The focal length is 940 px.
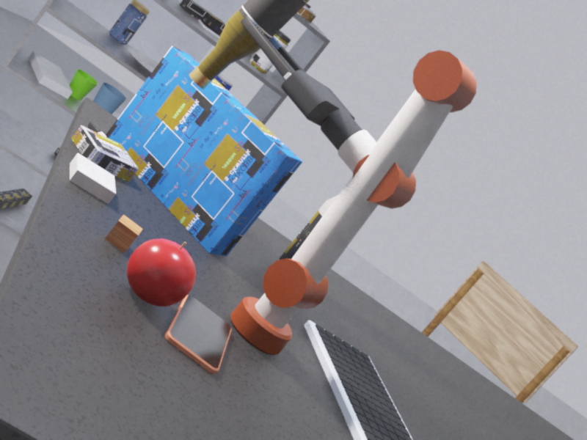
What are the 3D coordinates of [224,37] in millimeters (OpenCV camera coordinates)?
(-97, -256, 1309)

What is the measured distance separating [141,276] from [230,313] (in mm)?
226

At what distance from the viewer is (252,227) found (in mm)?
1723

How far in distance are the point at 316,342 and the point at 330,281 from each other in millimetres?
396

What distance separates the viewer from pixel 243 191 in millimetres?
1413

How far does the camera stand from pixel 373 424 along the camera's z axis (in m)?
1.24

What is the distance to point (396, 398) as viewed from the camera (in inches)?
57.50

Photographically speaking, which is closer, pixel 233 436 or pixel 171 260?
pixel 233 436

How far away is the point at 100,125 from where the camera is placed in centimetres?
160.3

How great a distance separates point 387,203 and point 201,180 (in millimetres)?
358

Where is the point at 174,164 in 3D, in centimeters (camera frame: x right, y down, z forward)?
(-18.8, -8.7, 147.5)

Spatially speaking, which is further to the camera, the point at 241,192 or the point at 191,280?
the point at 241,192

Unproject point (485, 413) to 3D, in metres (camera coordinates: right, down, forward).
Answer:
(0.359, 0.362, 1.750)

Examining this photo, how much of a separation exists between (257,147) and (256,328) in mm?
316

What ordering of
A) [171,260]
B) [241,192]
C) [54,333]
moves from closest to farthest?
[54,333]
[171,260]
[241,192]

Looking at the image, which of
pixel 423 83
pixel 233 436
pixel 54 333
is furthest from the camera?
pixel 423 83

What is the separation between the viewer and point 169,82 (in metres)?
1.50

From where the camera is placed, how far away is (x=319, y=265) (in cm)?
121.8

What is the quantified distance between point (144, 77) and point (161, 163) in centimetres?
146.3

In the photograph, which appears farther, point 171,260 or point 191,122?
point 191,122

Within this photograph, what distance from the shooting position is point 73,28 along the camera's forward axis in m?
2.80

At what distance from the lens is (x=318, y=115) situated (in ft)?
4.02

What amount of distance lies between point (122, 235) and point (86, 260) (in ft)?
0.33
